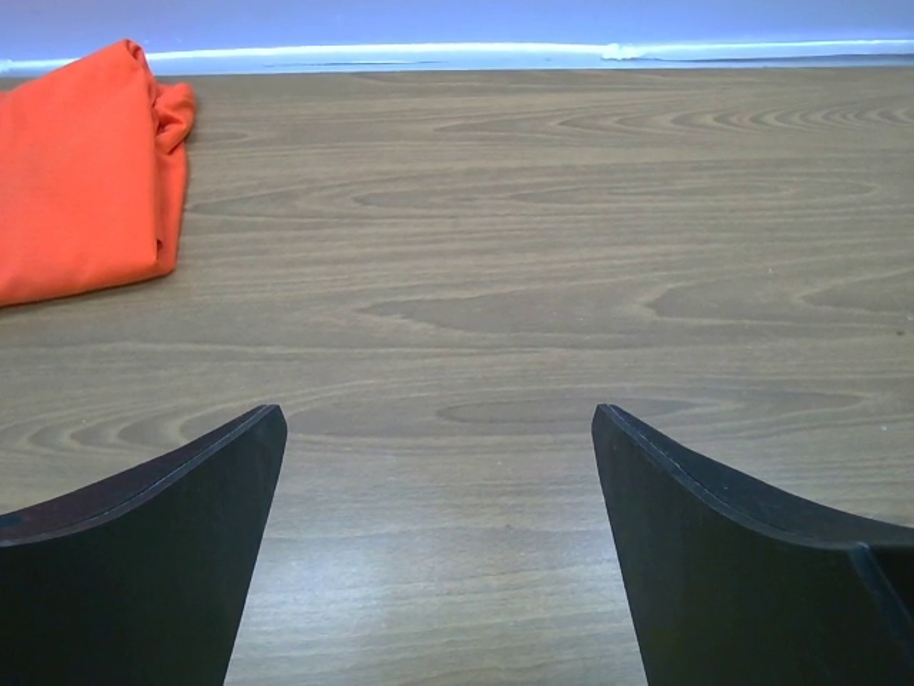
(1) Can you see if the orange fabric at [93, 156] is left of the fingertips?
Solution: Yep.
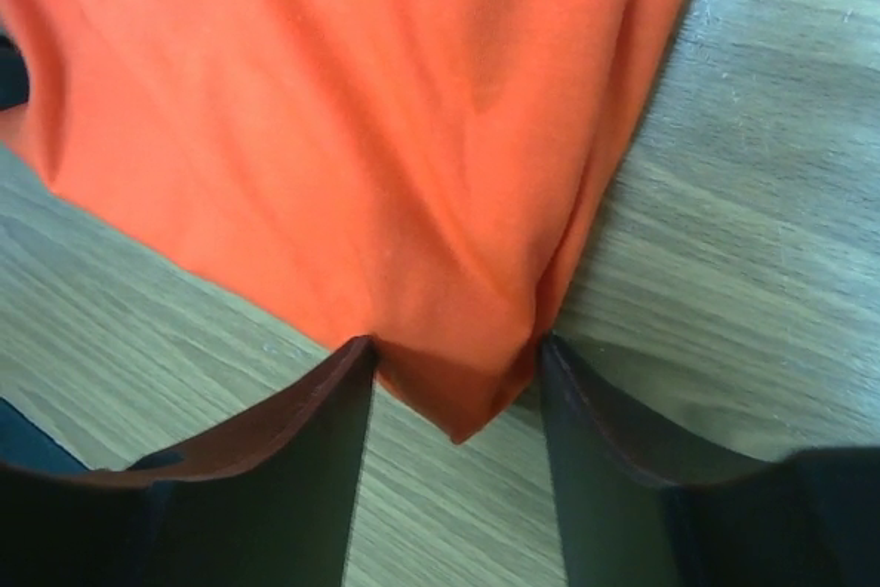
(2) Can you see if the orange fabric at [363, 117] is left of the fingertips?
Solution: Yep.
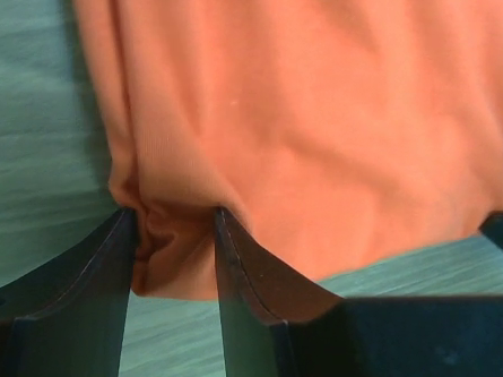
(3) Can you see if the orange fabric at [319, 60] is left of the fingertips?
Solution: Nope.
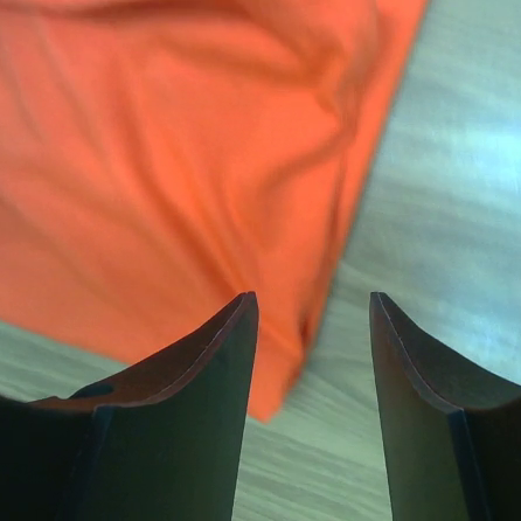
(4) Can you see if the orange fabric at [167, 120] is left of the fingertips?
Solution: Yep.
